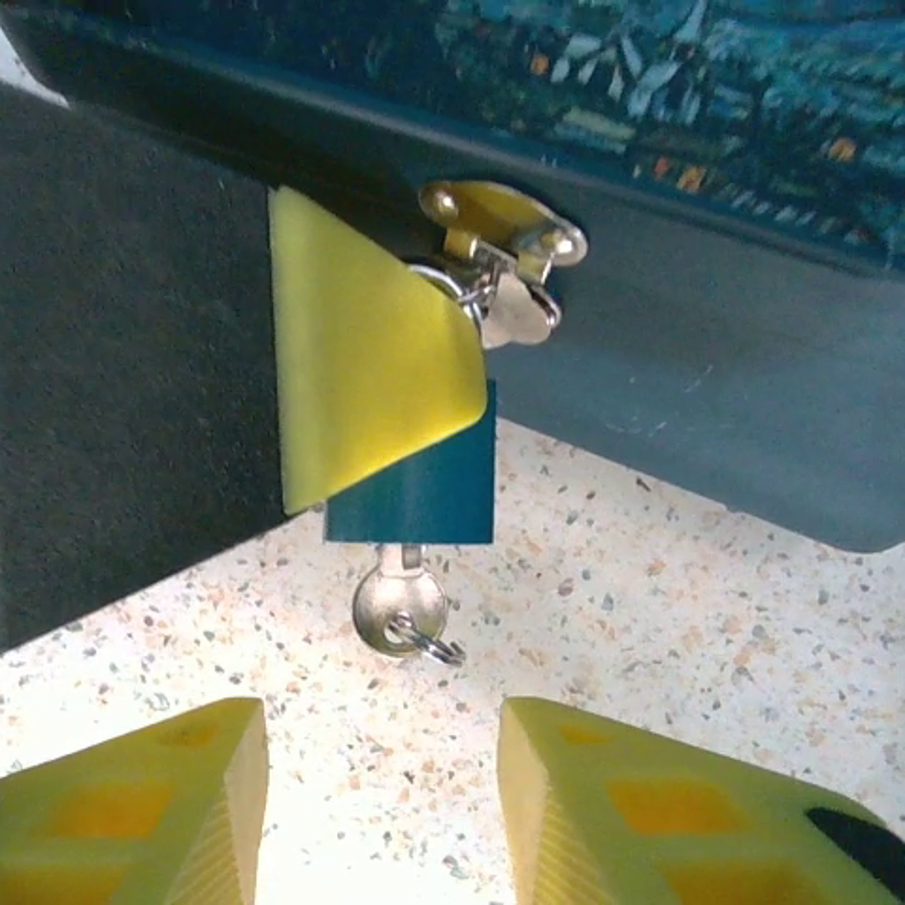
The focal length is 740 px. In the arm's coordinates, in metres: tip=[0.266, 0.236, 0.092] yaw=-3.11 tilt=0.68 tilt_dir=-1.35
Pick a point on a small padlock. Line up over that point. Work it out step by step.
Small padlock: pixel (432, 498)
Going straight down, the gripper lands at: (432, 679)
Offset right in the image ≈ 0.007 m
Offset up in the image ≈ 0.031 m
Image right, in the arm's axes = (cos(yaw), sin(yaw)) = (cos(-3.11), sin(-3.11)) = (-1.000, -0.032)
Image up, in the arm's axes = (-sin(yaw), cos(yaw)) = (0.032, -1.000)
Move = offset right × image right + offset up × image up = 0.007 × (-1.000, -0.032) + 0.031 × (0.032, -1.000) = (-0.006, -0.031) m
Target = tip + move = (0.266, 0.236) + (-0.006, -0.031) = (0.260, 0.205) m
Length of the move = √((-0.006)² + (-0.031)²) = 0.032 m
Lined up already (within 0.02 m)? 0.032 ≥ 0.02, so no
